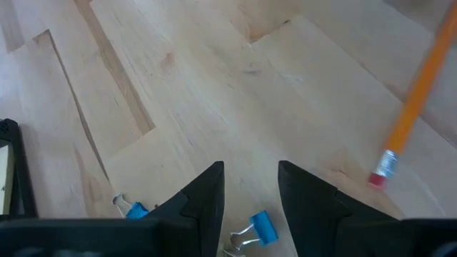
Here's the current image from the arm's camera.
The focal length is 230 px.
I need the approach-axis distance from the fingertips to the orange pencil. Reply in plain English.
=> 0.032 m more.
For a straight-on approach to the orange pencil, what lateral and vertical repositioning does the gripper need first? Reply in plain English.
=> The offset is 0.093 m right and 0.023 m up.
